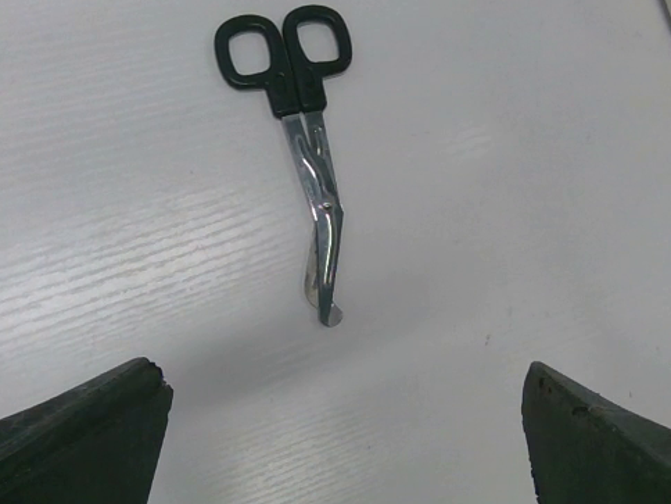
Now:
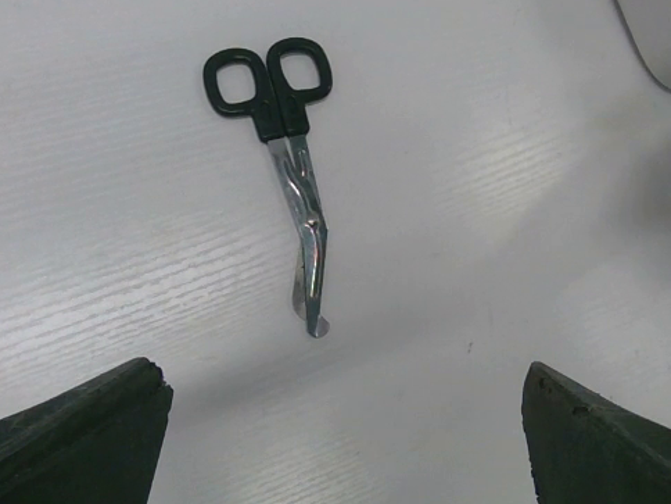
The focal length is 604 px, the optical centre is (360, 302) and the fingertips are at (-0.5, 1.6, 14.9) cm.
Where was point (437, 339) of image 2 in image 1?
[453, 330]
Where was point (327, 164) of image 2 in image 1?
[345, 142]
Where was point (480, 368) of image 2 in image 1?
[497, 362]
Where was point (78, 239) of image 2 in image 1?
[79, 217]
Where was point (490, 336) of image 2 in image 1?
[508, 329]
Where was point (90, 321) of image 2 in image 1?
[92, 305]
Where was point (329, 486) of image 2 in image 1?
[338, 481]
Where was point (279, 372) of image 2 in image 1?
[288, 362]
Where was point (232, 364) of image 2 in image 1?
[239, 353]
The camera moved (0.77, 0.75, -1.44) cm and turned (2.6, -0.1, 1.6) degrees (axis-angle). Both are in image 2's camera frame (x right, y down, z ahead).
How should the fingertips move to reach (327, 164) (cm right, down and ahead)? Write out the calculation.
Match in image 1: (345, 142)
Lens distortion: small
With the camera's turn undone = (345, 142) rotated by (-2.6, 0.1, -1.6) degrees = (342, 171)
Parallax in x = 342 − 327 = 15 px
Pixels from centre = 342 − 360 = -18 px
Depth = (focal length × move right − pixels from centre × move ahead) ÷ parallax = (604 × 0.77 − (-18) × (-1.44)) ÷ 15 = (465.08 − 25.92) ÷ 15 = 439.16 ÷ 15 = 29.3 cm
Right of the camera = (x − centre x) × depth ÷ focal length = (327 − 360) × 29.3 ÷ 604 = -1.6 cm
Down from the camera = (y − centre y) × depth ÷ focal length = (164 − 302) × 29.3 ÷ 604 = -6.7 cm
Offset = (right, down, depth) − fingertips = (-1.6, -6.7, 29.3) − (-0.5, 1.6, 14.9) = (-1.1, -8.3, 14.4) cm
Between the fingers? no
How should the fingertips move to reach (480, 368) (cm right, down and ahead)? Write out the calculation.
Match in image 1: (497, 362)
Lens distortion: small
With the camera's turn undone = (497, 362) rotated by (-2.6, 0.1, -1.6) degrees = (501, 386)
Parallax in x = 501 − 480 = 21 px
Pixels from centre = 501 − 360 = 141 px
Depth = (focal length × move right − pixels from centre × move ahead) ÷ parallax = (604 × 0.77 − 141 × (-1.44)) ÷ 21 = (465.08 − (-203.04)) ÷ 21 = 668.12 ÷ 21 = 31.8 cm
Right of the camera = (x − centre x) × depth ÷ focal length = (480 − 360) × 31.8 ÷ 604 = 6.3 cm
Down from the camera = (y − centre y) × depth ÷ focal length = (368 − 302) × 31.8 ÷ 604 = 3.5 cm
Offset = (right, down, depth) − fingertips = (6.3, 3.5, 31.8) − (-0.5, 1.6, 14.9) = (6.8, 1.9, 16.9) cm
Between the fingers? no
